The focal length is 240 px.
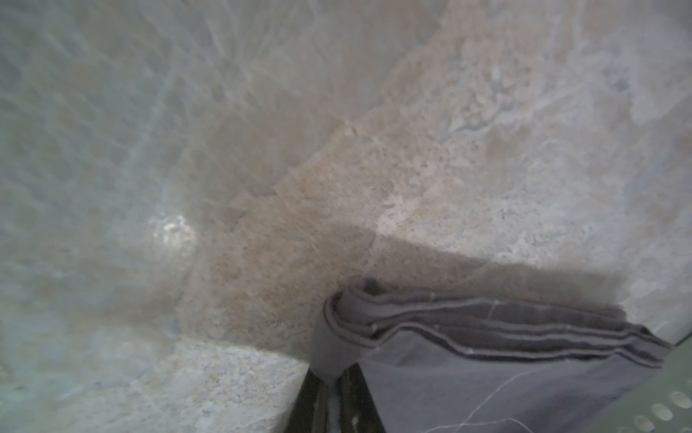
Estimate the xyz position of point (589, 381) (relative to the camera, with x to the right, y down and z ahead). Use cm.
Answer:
(14.0, 8.4, 13.5)

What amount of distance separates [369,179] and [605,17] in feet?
0.231

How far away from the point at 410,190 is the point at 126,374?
10.5 centimetres

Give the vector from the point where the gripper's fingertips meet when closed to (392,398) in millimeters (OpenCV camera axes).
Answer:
(23, 23, 12)

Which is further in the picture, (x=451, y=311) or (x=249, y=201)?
(x=451, y=311)

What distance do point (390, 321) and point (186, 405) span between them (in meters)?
0.082

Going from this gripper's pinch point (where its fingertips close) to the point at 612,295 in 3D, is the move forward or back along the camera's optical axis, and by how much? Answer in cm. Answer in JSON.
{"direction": "forward", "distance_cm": 3.3}

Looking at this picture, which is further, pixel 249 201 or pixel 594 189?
pixel 594 189

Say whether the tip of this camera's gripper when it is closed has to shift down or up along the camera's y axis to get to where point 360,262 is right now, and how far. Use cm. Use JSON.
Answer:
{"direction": "up", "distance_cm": 3.8}

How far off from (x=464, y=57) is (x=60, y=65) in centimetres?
8.2

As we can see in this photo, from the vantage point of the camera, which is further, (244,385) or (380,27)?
(244,385)

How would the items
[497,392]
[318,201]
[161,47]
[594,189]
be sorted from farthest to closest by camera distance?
[497,392] > [594,189] > [318,201] > [161,47]

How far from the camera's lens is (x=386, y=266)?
8.2cm

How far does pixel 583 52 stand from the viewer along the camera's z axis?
0.211ft

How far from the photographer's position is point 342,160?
6.2 centimetres

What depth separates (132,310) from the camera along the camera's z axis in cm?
6.8

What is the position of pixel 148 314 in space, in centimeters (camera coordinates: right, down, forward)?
(-5.5, 2.5, 6.9)

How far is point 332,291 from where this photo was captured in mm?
82

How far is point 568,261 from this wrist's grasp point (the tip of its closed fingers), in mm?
106

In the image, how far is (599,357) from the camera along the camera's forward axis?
12.6cm

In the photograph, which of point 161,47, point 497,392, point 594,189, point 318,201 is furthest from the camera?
point 497,392

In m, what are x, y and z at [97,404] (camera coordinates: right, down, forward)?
(-0.081, 0.057, 0.080)

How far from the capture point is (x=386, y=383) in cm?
10.1

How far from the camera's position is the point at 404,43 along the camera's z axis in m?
0.054

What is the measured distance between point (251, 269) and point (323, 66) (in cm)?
5.3

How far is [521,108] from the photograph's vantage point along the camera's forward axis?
6.8 centimetres

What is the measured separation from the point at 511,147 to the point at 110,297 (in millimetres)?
120
